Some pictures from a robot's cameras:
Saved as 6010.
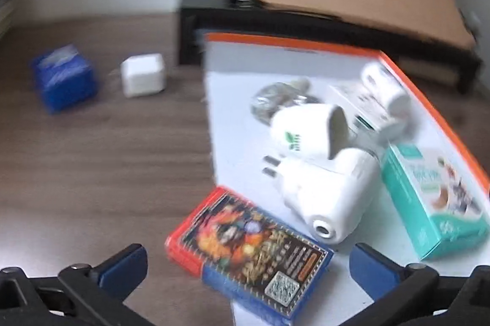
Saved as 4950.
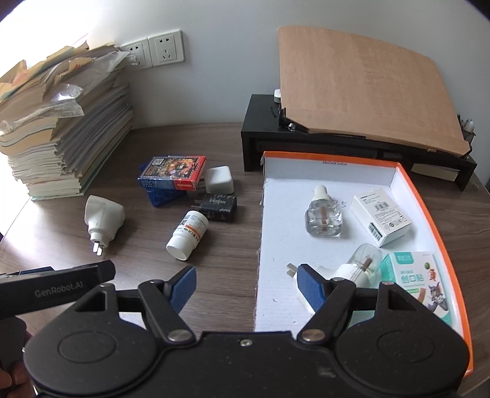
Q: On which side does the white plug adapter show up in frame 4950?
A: left
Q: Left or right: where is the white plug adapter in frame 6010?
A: right
